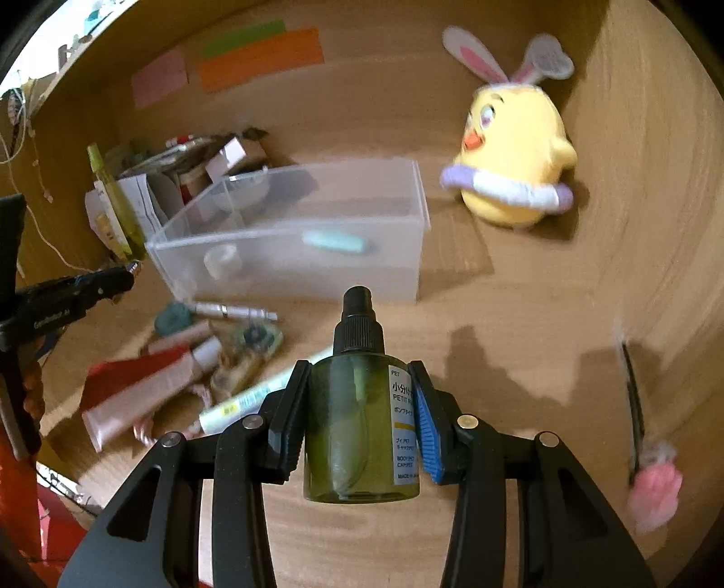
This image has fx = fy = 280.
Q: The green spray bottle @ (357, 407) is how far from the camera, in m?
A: 0.085 m.
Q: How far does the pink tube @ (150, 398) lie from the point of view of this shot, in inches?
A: 6.0 in.
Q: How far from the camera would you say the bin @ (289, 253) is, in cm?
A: 20.6 cm.
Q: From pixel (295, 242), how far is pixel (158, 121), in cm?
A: 47.0 cm.
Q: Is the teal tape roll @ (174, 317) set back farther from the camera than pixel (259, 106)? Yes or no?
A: No.
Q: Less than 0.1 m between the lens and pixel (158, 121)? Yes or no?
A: No.
